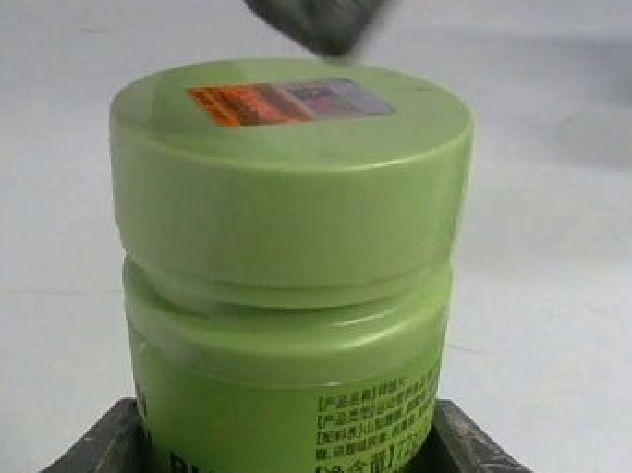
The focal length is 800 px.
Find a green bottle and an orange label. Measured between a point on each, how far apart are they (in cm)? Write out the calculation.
Green bottle: pixel (291, 157), depth ≈ 9.3 cm
Orange label: pixel (243, 106), depth ≈ 10.7 cm
Difference in the image plane ≈ 1.2 cm
Depth difference = 10.7 - 9.3 = 1.4 cm
Total distance = √(difference in the image plane² + depth difference²) = √(1.2² + 1.4²) = 1.8 cm
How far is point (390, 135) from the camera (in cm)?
10.0
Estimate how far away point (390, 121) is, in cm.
10.4
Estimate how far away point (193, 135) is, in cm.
9.8
